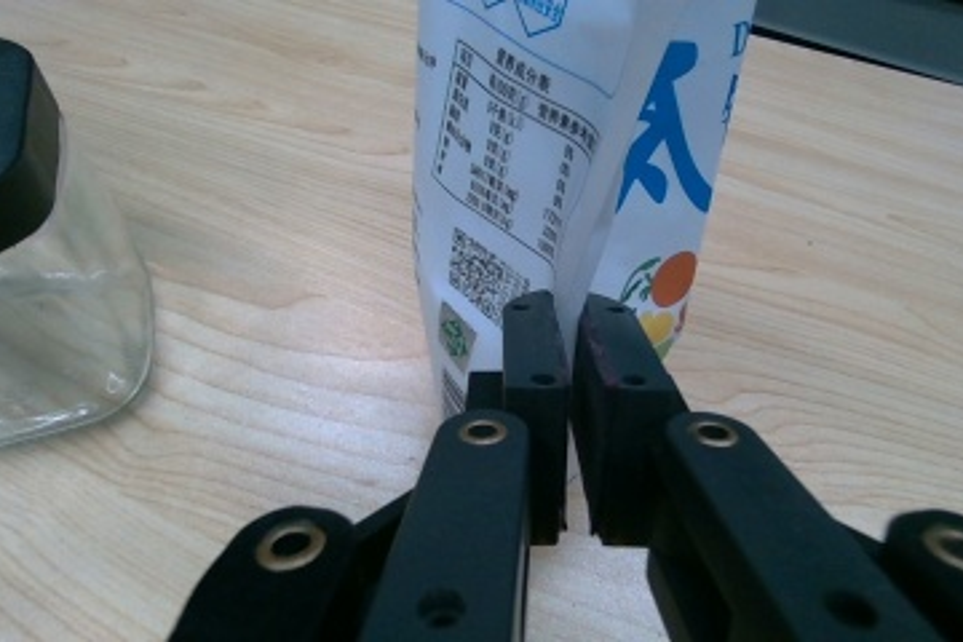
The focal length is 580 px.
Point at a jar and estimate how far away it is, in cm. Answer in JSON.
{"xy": [49, 282], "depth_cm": 20.1}
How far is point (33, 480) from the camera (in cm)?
15.7
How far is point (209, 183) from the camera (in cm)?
24.4
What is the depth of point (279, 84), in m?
0.301
